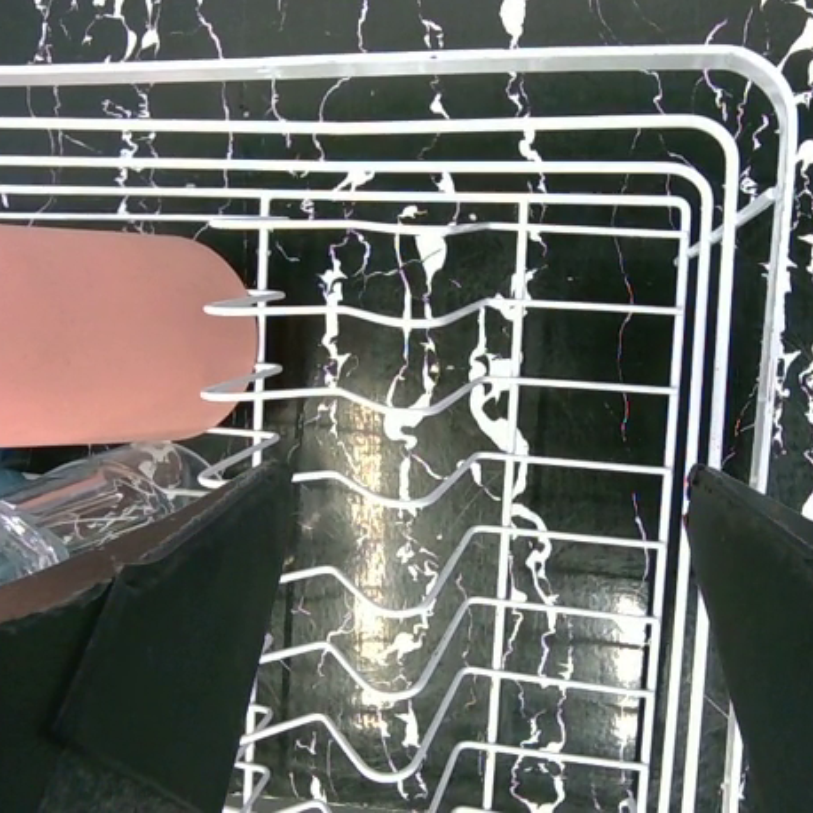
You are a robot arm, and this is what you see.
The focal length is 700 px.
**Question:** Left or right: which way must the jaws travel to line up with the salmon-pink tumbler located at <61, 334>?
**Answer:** Should be left.

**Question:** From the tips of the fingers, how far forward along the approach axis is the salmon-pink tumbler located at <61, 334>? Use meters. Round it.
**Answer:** About 0.06 meters.

